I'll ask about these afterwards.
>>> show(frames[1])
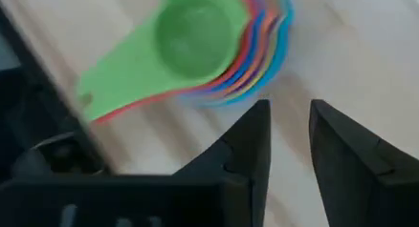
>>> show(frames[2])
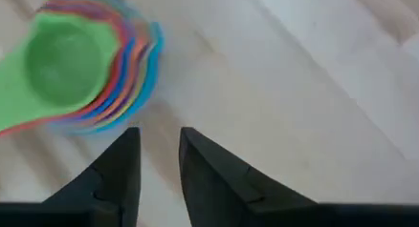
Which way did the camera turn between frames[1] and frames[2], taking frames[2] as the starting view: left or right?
left
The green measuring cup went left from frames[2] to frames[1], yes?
no
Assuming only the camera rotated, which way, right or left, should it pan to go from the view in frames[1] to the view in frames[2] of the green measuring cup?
right
